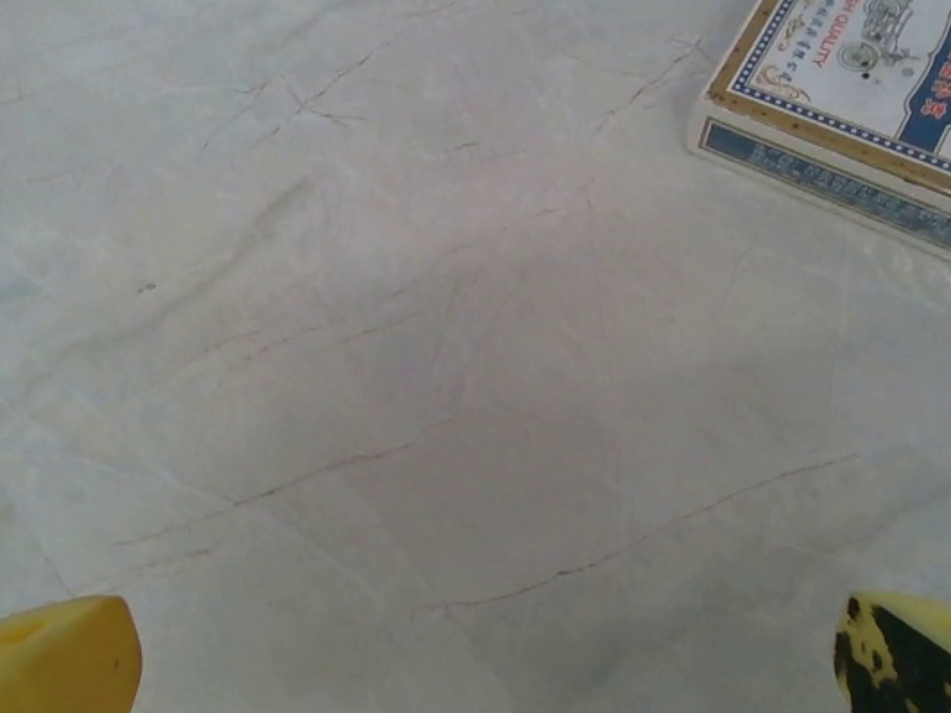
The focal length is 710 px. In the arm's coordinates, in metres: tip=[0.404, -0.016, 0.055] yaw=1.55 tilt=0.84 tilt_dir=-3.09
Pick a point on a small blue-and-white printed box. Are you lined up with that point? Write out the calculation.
Small blue-and-white printed box: pixel (903, 60)
Going straight down, the gripper lands at: (501, 635)
Offset right in the picture ≈ 0.086 m
Offset up in the picture ≈ 0.110 m
Picture right, in the arm's axes = (cos(yaw), sin(yaw)) = (cos(1.55), sin(1.55)) = (0.021, 1.000)
Picture up, in the arm's axes = (-sin(yaw), cos(yaw)) = (-1.000, 0.021)
Move = offset right × picture right + offset up × picture up = 0.086 × (0.021, 1.000) + 0.110 × (-1.000, 0.021) = (-0.108, 0.088) m
Target = tip + move = (0.404, -0.016) + (-0.108, 0.088) = (0.296, 0.072) m
Distance to move = √((-0.108)² + 0.088²) = 0.139 m
Lined up (within 0.02 m)? 0.139 ≥ 0.02, so no
